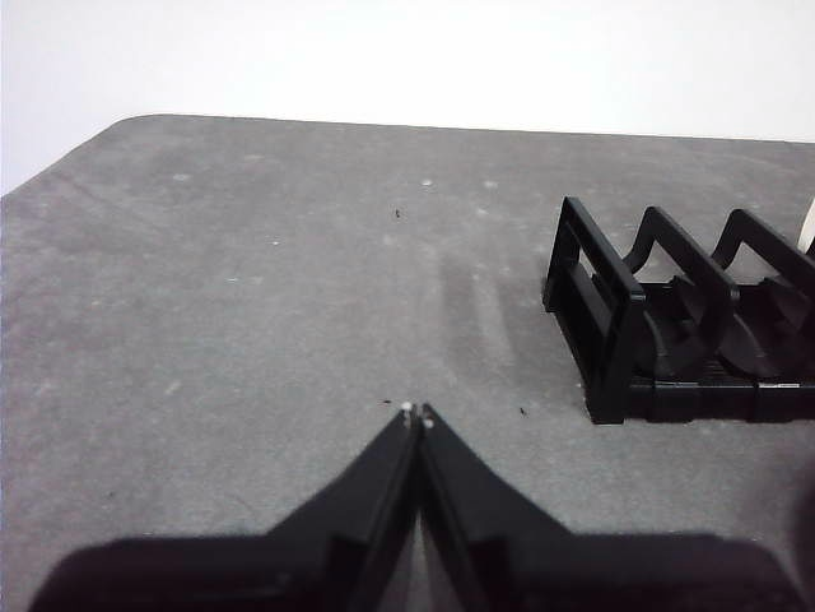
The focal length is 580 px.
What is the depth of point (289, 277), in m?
0.41
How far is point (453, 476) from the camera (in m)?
0.10
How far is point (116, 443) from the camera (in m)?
0.28
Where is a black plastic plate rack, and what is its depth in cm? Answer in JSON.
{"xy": [697, 344], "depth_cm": 30.0}
